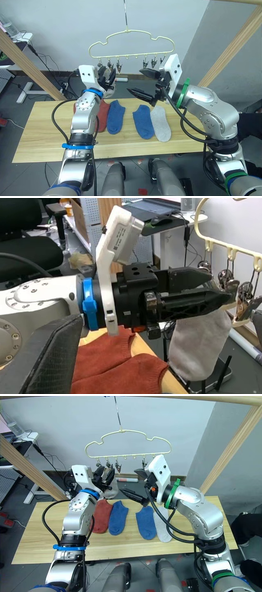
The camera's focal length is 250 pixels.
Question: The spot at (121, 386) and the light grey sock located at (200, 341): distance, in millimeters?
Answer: About 160 millimeters, straight-line.

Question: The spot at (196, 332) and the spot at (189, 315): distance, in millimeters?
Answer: About 94 millimeters, straight-line.

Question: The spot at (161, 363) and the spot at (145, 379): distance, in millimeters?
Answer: About 44 millimeters, straight-line.

